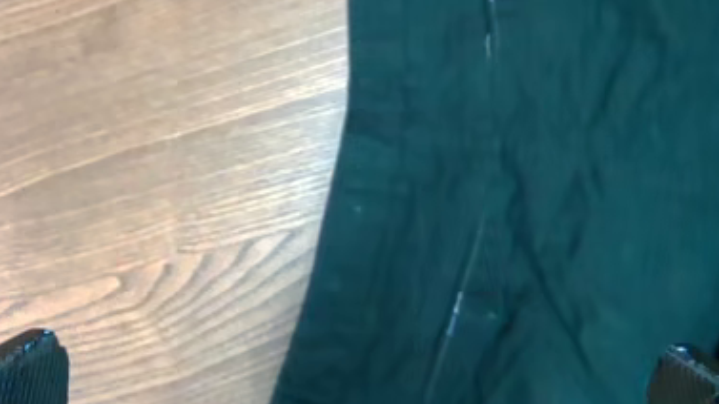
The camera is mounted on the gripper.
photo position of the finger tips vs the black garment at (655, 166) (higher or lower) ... lower
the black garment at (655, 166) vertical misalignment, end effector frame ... 11.8 centimetres down
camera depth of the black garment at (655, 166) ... 40.8 centimetres
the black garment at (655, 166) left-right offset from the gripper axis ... 19.3 centimetres right
